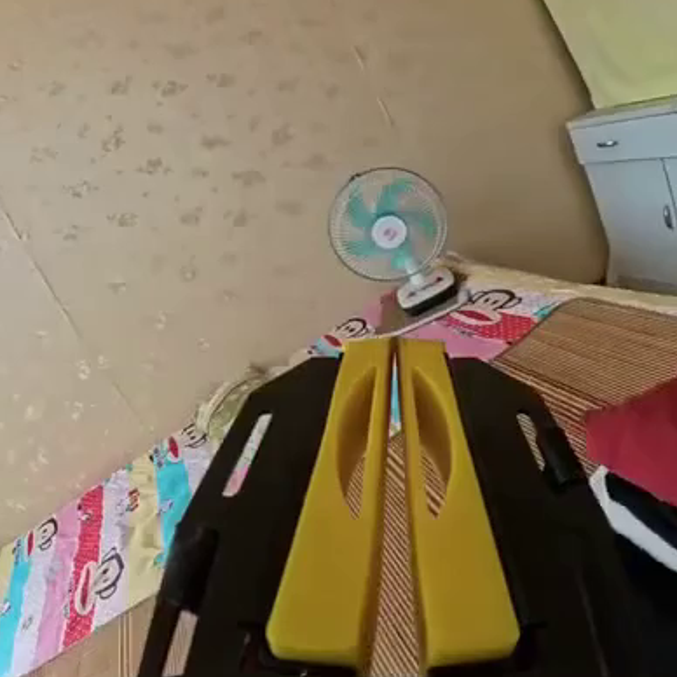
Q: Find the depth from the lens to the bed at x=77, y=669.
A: 729 mm
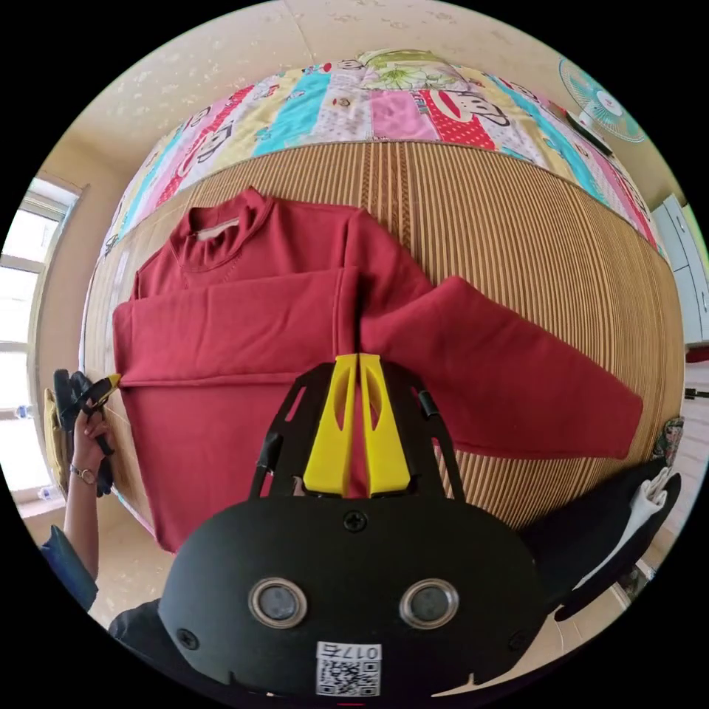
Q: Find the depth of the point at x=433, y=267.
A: 175 mm
